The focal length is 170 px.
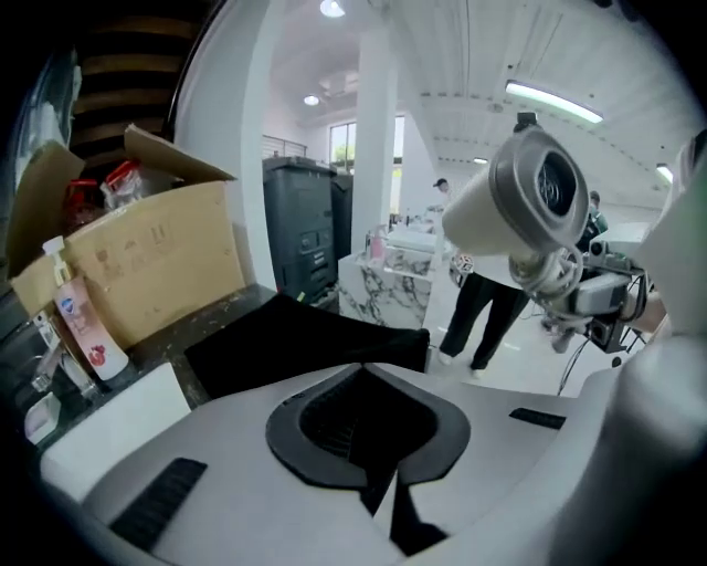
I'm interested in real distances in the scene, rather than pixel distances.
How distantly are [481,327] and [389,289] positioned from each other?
4.950ft

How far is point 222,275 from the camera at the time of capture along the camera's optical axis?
14.13 inches

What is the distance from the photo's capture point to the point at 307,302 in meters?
1.108

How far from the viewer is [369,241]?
3.107 feet

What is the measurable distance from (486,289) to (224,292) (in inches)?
47.03

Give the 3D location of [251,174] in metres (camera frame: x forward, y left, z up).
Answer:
(0.516, 0.421, 0.416)

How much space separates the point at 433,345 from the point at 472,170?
5419 millimetres

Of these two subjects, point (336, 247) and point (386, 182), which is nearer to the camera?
point (386, 182)

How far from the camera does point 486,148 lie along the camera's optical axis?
2.576 m

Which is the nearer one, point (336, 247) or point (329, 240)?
point (329, 240)

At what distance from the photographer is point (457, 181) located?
4.299m

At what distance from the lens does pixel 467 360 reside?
1.204 meters

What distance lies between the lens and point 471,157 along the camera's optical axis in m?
3.305

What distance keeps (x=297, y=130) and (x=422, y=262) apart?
25.278ft

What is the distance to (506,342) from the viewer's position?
1.333m

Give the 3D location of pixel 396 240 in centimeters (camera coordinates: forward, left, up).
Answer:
(136.2, -30.4, 34.2)

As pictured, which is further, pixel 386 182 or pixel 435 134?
pixel 435 134
